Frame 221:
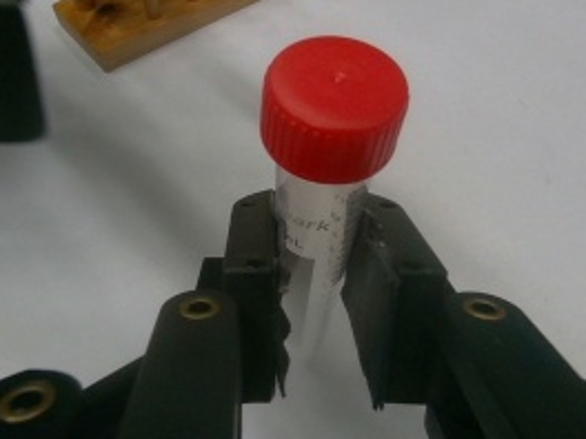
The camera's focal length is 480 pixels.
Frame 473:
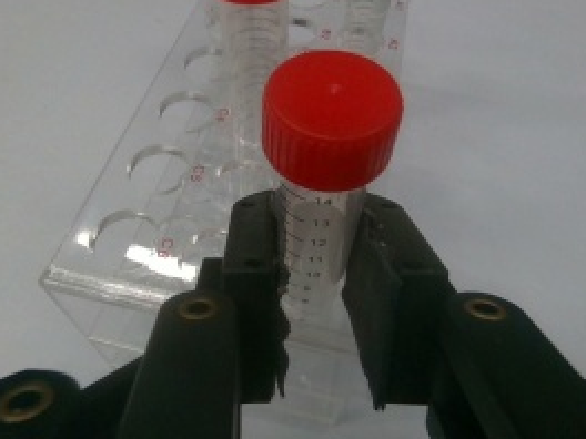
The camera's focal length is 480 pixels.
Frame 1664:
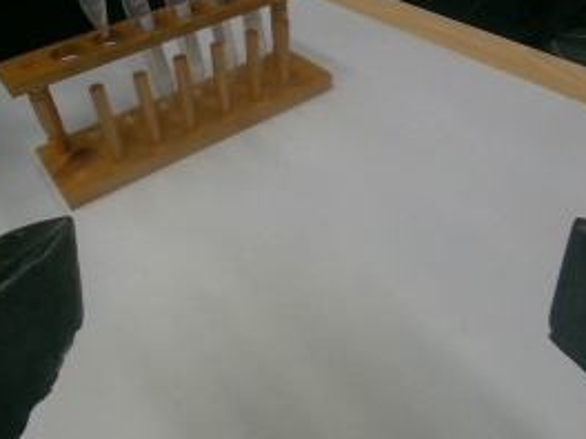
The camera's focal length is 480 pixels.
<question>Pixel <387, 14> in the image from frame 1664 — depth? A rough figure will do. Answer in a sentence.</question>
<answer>The picture puts pixel <387, 14> in the image from frame 1664 at a depth of 0.57 m.</answer>
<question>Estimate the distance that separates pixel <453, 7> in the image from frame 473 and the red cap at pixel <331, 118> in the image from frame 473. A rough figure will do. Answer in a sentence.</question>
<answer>The real-world distance between pixel <453, 7> in the image from frame 473 and the red cap at pixel <331, 118> in the image from frame 473 is approximately 0.28 m.</answer>
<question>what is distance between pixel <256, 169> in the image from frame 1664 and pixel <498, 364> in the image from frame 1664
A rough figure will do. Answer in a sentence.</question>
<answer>The direct distance between pixel <256, 169> in the image from frame 1664 and pixel <498, 364> in the image from frame 1664 works out to 0.20 m.</answer>
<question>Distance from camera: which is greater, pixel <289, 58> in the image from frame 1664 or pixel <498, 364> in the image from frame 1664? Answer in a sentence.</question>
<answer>Ranking pixel <289, 58> in the image from frame 1664 and pixel <498, 364> in the image from frame 1664 by depth, the farther comes out as pixel <289, 58> in the image from frame 1664.</answer>
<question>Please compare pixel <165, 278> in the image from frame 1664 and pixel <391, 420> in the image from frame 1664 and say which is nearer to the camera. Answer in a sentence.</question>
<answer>Between pixel <165, 278> in the image from frame 1664 and pixel <391, 420> in the image from frame 1664, the one closer to the camera is pixel <391, 420> in the image from frame 1664.</answer>
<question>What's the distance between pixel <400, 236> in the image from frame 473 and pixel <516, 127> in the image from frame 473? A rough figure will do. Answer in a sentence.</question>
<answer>The Euclidean distance from pixel <400, 236> in the image from frame 473 to pixel <516, 127> in the image from frame 473 measures 0.19 m.</answer>
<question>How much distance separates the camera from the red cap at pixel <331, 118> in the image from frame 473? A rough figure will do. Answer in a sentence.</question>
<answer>The z-distance from the camera to the red cap at pixel <331, 118> in the image from frame 473 is 0.06 m.</answer>
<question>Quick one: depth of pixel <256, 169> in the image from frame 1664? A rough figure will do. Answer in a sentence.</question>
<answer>The depth of pixel <256, 169> in the image from frame 1664 is 0.35 m.</answer>
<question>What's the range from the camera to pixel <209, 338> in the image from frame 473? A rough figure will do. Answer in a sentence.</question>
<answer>Seen from the camera, pixel <209, 338> in the image from frame 473 lies at a depth of 0.06 m.</answer>
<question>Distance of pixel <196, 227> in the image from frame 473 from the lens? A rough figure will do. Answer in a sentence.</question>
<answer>The estimated depth of pixel <196, 227> in the image from frame 473 from the camera is 0.13 m.</answer>
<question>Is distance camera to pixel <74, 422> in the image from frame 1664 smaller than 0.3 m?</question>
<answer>Yes</answer>
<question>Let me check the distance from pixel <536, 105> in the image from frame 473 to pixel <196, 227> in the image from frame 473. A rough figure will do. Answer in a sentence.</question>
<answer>Taking depth into account, pixel <536, 105> in the image from frame 473 and pixel <196, 227> in the image from frame 473 are 0.21 m apart.</answer>
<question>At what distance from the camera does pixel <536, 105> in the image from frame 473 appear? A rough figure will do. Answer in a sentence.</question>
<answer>From where the picture was taken, pixel <536, 105> in the image from frame 473 is about 0.26 m away.</answer>
